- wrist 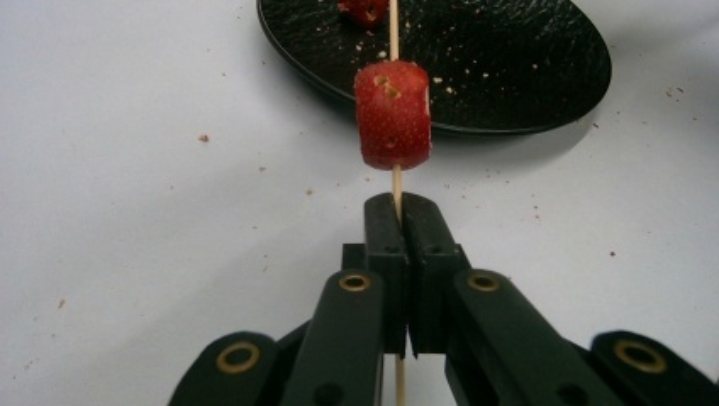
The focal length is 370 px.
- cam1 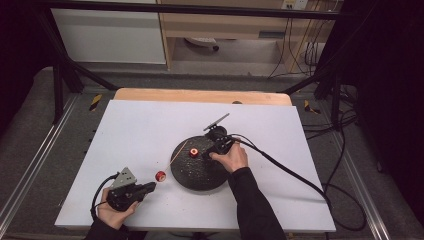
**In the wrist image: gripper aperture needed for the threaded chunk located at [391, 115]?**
0.7 inches

